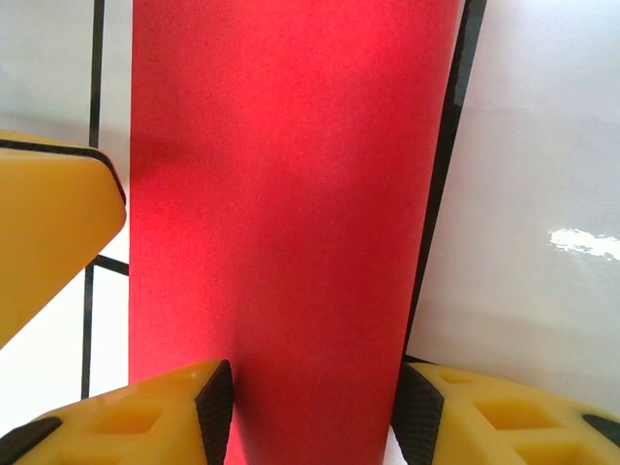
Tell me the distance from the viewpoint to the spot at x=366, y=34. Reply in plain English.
It's about 7.1 cm away.
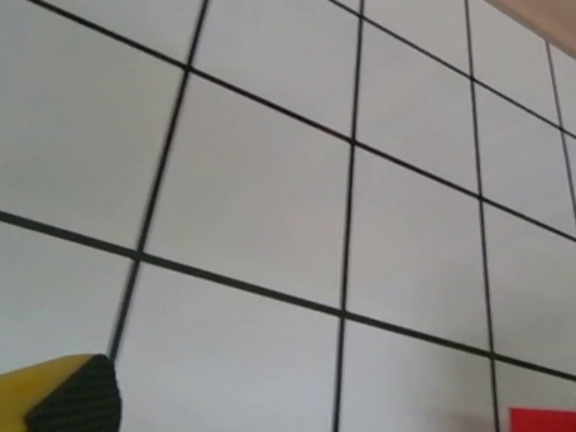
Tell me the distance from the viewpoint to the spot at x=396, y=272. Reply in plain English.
It's about 31.4 cm away.
